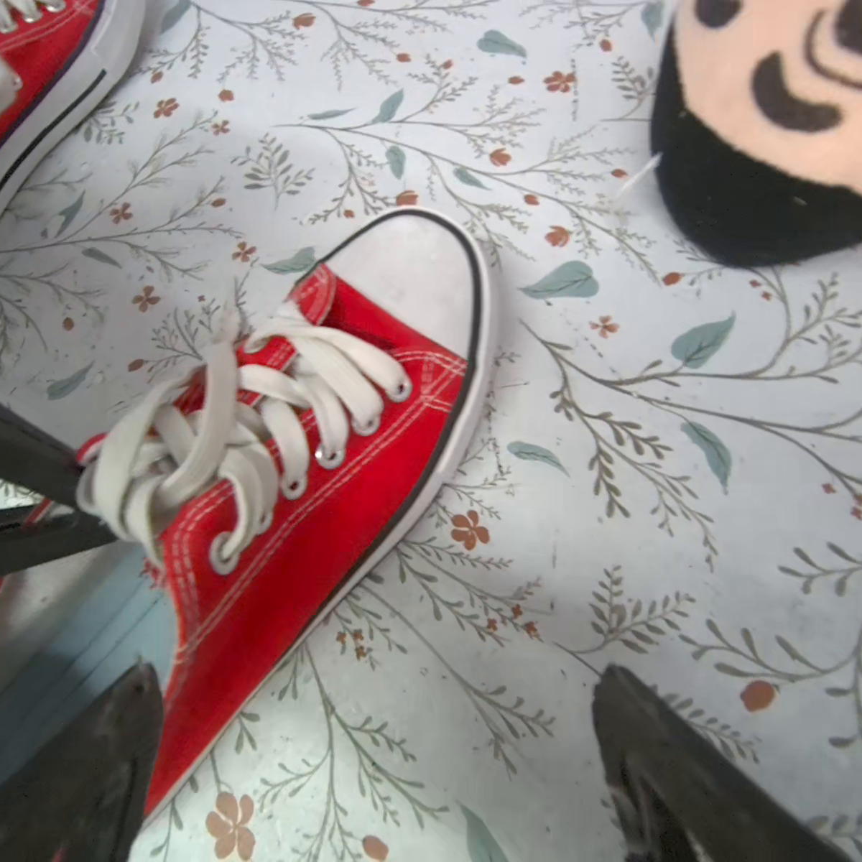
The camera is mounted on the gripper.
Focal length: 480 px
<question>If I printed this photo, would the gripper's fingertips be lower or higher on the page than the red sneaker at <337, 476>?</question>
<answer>Lower.</answer>
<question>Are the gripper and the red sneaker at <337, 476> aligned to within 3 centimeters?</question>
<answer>Yes.</answer>
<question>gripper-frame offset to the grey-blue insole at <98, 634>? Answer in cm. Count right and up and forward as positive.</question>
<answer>-8.9, -3.5, 4.4</answer>
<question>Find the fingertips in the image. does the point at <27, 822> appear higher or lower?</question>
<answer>Lower.</answer>
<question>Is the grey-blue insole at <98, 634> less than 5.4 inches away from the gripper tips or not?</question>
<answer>Yes.</answer>
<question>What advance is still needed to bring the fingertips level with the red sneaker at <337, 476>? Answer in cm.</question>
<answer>6.5</answer>
